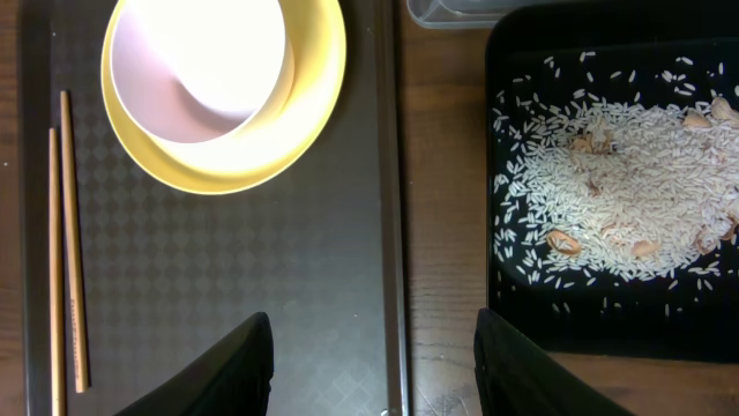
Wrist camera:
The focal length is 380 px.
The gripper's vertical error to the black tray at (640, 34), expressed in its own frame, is 0.07 m up.
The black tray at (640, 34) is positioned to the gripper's right.
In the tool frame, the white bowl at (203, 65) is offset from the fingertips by 0.12 m to the left, 0.05 m up and 0.22 m forward.
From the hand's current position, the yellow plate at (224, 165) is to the left.
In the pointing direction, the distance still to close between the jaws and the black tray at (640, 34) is 0.17 m.
